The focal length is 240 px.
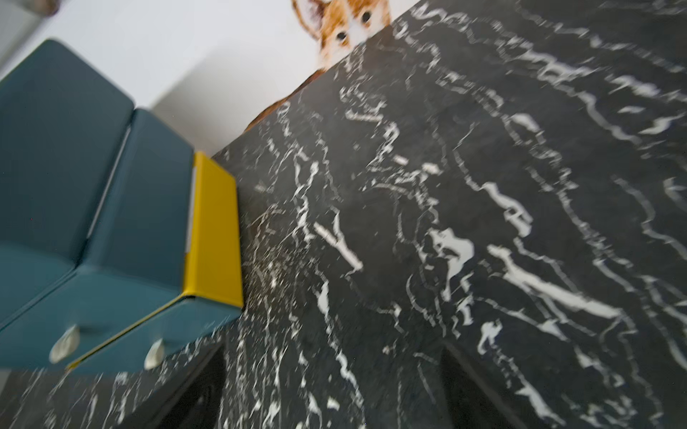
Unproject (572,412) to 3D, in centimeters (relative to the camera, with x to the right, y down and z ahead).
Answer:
(13.7, 10.4, 13.7)

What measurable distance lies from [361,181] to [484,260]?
14.2cm

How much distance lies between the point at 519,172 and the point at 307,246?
212 mm

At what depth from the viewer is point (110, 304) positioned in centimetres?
19.9

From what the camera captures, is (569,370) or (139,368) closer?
(569,370)

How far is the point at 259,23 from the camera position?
371mm

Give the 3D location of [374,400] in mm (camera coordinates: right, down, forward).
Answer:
(31, 131, 183)

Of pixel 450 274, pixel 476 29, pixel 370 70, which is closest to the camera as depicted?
pixel 450 274

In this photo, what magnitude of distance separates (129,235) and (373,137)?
0.26 m

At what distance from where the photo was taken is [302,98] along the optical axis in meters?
0.41

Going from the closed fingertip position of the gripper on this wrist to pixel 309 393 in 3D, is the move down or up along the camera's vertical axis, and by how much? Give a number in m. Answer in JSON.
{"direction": "down", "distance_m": 0.091}

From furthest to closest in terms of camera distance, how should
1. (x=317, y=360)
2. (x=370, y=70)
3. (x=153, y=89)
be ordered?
(x=153, y=89) → (x=370, y=70) → (x=317, y=360)

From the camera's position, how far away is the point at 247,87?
1.417 ft

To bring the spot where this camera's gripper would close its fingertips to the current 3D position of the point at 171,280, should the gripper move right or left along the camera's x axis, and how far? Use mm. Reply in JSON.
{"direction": "left", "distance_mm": 141}

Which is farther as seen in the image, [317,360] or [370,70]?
[370,70]

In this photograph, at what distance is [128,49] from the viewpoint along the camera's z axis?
1.163 feet

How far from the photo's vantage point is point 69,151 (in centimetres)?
18.1

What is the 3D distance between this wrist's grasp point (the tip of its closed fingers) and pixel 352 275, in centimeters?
14.0

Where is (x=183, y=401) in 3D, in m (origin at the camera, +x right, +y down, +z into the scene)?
(-0.042, 0.048, 0.067)

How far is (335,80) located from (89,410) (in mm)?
573

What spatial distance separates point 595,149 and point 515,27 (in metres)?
0.17

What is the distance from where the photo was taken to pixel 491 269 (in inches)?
7.23

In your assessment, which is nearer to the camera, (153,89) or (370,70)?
(370,70)

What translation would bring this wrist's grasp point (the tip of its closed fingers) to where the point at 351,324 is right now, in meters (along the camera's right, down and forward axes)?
(0.015, 0.039, 0.120)

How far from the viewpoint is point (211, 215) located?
0.949 ft

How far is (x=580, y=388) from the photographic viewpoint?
0.457 ft

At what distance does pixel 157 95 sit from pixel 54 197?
0.33 meters
